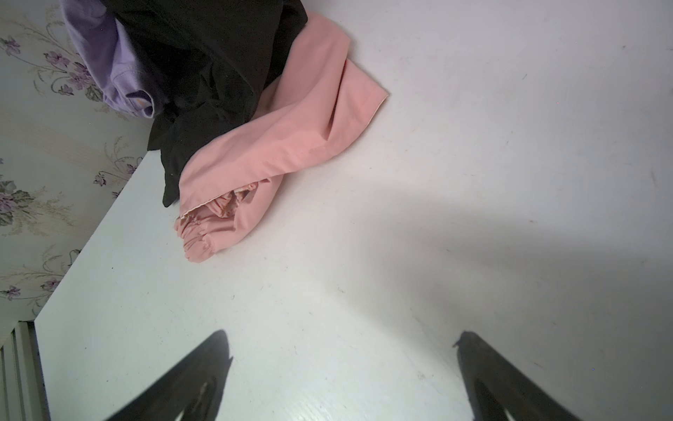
how far is it the spot at pixel [441, 75] to the spot at pixel [433, 225]
(A) 14 cm
(B) 30 cm
(C) 44 cm
(D) 21 cm
(A)
Tell me the distance between the spot at pixel [263, 143] and the spot at pixel [293, 341].
(A) 16 cm
(B) 11 cm
(C) 25 cm
(D) 39 cm
(A)
depth of the spot at pixel [433, 225]
(A) 18 cm
(B) 9 cm
(C) 39 cm
(A)
What's the range from the camera to the spot at pixel [441, 75]?
(A) 6 cm
(B) 11 cm
(C) 3 cm
(D) 23 cm
(D)
I need to know if the spot at pixel [184, 320] is closer than 13 cm to the camera.
(A) Yes
(B) No
(B)
I need to know which is nearer the camera, the spot at pixel [150, 93] or the spot at pixel [593, 125].
(A) the spot at pixel [150, 93]
(B) the spot at pixel [593, 125]
(B)
Measure the straight-line distance from the spot at pixel [150, 93] to the spot at pixel [593, 125].
(A) 454 cm
(B) 47 cm
(C) 213 cm
(D) 100 cm
(B)
